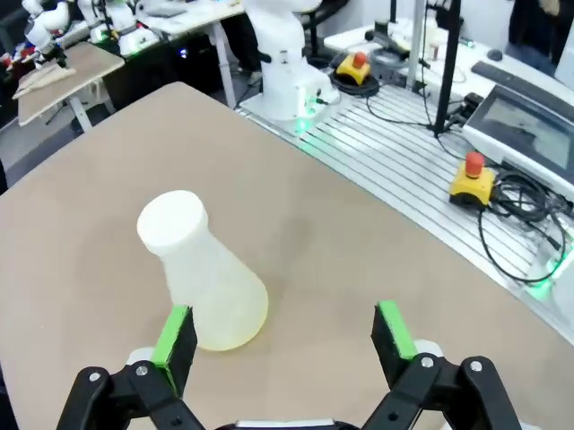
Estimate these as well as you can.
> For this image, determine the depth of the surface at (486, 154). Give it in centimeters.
I'd estimate 64.1 centimeters.
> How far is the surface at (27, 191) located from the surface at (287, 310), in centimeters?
My estimate is 62.4 centimeters.
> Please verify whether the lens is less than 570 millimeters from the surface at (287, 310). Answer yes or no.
yes
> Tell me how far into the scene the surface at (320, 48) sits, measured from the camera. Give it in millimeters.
I'd say 2641 millimeters.
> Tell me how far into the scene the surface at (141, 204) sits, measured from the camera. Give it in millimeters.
476 millimeters, roughly.
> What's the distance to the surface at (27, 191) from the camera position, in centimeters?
54.9 centimeters, roughly.
